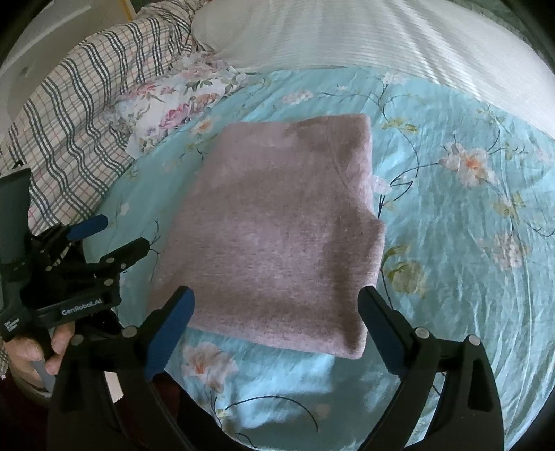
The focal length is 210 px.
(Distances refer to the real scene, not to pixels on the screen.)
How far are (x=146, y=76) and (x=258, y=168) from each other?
63.4cm

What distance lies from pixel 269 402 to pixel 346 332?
95 mm

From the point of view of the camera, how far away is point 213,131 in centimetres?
44.4

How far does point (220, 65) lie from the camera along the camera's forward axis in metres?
0.568

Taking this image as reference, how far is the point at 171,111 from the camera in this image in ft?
1.649

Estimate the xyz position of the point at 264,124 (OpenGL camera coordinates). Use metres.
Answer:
(-0.017, 0.167, -0.312)

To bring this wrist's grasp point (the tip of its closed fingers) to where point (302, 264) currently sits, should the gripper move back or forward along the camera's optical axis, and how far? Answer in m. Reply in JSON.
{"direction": "forward", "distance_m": 0.042}

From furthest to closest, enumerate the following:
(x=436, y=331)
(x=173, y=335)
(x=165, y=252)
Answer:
1. (x=165, y=252)
2. (x=436, y=331)
3. (x=173, y=335)

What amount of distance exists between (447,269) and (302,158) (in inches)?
7.66

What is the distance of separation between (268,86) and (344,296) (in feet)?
1.801

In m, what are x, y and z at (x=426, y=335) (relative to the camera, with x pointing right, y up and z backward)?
(0.061, -0.043, -0.062)

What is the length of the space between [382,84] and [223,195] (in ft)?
1.373

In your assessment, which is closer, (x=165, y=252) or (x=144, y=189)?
(x=165, y=252)

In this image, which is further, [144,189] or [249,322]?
[144,189]

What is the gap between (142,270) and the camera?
0.253 meters

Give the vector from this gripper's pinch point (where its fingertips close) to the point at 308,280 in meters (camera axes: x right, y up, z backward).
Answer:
(0.026, -0.004, -0.036)

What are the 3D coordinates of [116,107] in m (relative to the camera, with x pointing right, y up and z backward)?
(-0.474, 0.366, -0.427)

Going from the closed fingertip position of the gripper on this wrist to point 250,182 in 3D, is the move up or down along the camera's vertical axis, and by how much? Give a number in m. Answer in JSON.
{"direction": "up", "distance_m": 0.088}

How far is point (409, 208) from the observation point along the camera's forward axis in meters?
0.209

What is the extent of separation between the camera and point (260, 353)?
162 millimetres

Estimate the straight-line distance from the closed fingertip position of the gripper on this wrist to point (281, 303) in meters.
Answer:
0.038

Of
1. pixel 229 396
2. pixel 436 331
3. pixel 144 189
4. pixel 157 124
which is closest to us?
pixel 436 331

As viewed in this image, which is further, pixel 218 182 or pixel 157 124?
pixel 157 124

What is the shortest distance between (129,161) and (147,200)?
25.4 centimetres

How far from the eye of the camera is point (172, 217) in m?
0.302

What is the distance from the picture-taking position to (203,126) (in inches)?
18.98

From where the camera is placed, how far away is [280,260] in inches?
7.03
